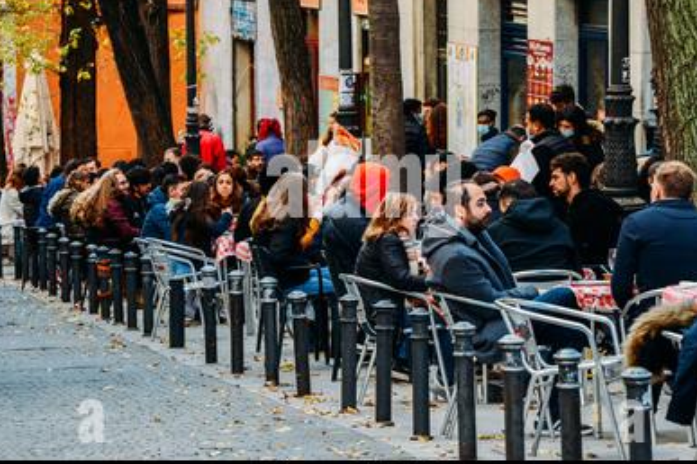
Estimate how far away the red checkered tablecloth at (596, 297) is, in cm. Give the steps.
Endpoints: (570, 287), (611, 287)
True size ~ 25.5 cm
Size in the image = 611 - 570 = 41 px
Focal length ~ 2670 px
Distance from the camera = focal length * true size / size in the image = 2670 * 25.5 / 41 = 1660.6 cm
